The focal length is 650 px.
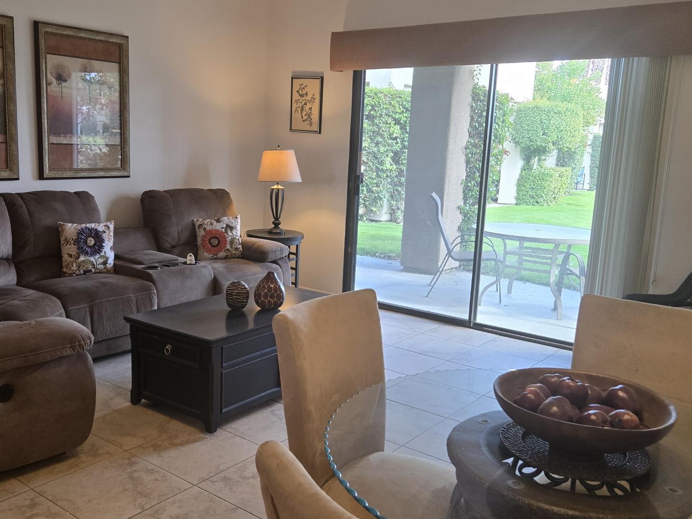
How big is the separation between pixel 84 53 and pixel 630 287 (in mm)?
4133

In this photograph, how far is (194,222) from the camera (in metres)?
5.12

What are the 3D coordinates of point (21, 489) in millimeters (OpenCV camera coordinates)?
(-1305, 926, 2547)

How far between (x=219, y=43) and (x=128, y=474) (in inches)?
161

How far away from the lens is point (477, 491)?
1.46 m

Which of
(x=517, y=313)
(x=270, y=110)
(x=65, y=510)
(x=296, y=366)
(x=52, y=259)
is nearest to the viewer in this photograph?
(x=296, y=366)

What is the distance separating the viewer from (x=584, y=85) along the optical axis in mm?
4607

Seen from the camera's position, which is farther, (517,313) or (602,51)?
(517,313)

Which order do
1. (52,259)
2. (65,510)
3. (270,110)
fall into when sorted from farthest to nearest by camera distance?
(270,110)
(52,259)
(65,510)

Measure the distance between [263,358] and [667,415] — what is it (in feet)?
7.24

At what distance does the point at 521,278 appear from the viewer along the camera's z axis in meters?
5.15

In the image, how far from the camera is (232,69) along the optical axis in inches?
230

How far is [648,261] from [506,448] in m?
3.26

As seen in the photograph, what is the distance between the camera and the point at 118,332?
13.2 ft

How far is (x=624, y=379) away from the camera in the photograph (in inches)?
72.8

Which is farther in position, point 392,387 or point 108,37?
point 108,37

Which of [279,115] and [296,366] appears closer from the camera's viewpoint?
[296,366]

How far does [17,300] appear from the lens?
3.51 meters

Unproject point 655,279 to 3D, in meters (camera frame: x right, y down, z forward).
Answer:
(2.00, 0.13, 4.39)

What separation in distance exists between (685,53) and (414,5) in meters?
2.01

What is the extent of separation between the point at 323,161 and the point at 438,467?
4.47 meters

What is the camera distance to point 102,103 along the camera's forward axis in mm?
4783

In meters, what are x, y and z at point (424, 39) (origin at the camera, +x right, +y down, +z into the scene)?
(0.60, -1.70, 5.10)
